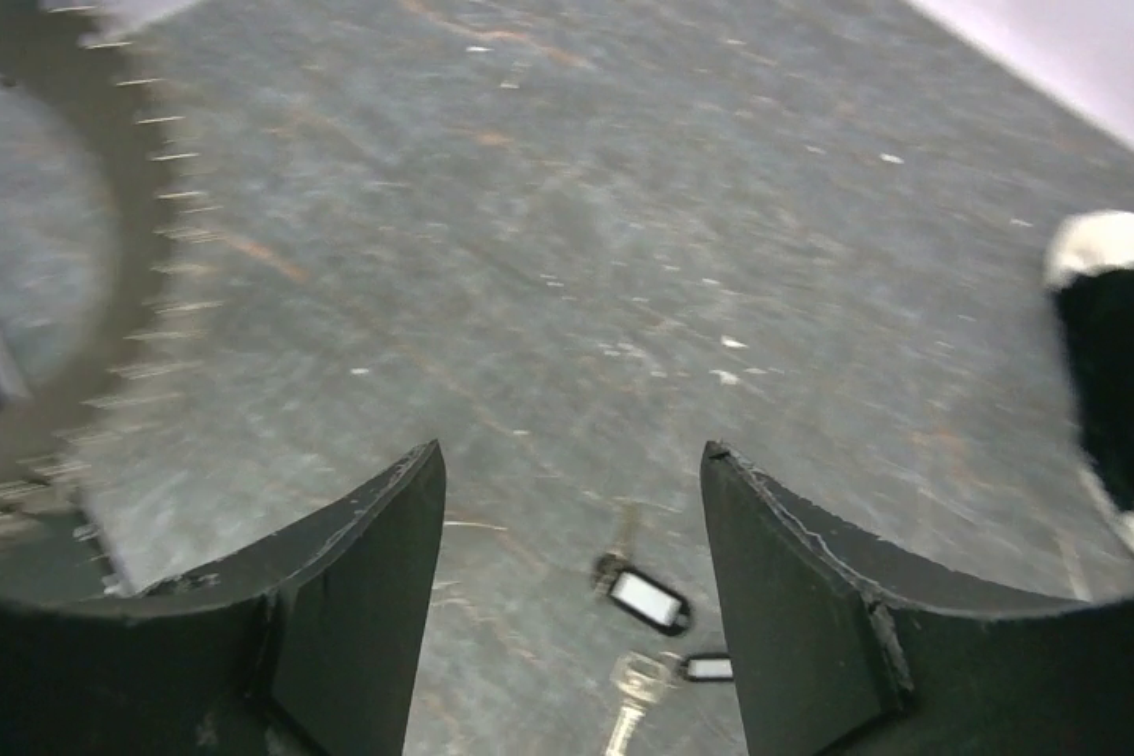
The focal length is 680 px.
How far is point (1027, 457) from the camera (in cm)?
39.3
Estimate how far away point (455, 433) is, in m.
0.392
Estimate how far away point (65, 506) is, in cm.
36.8
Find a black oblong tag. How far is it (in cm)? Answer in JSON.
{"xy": [659, 607], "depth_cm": 35.0}
